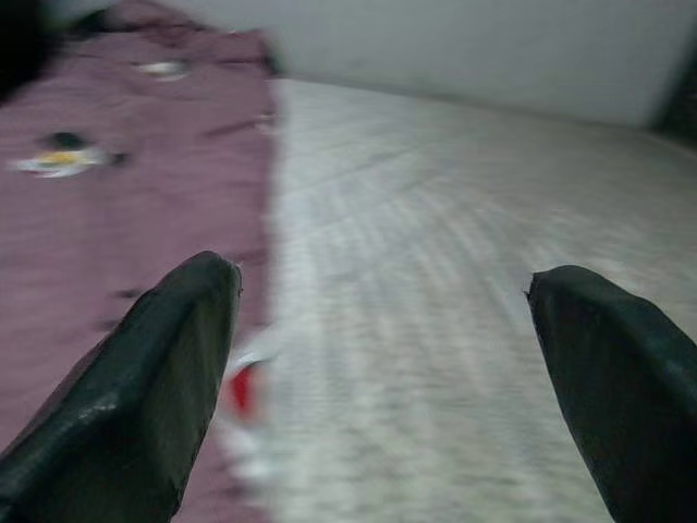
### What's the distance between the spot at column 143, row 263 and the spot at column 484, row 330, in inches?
12.3 inches

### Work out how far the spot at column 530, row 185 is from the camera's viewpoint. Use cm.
81.1 centimeters

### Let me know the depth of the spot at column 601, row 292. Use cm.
8.0 centimeters

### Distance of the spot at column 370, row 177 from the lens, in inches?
27.6 inches

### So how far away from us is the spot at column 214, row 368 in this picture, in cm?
8.4 centimeters

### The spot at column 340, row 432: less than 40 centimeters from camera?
Yep

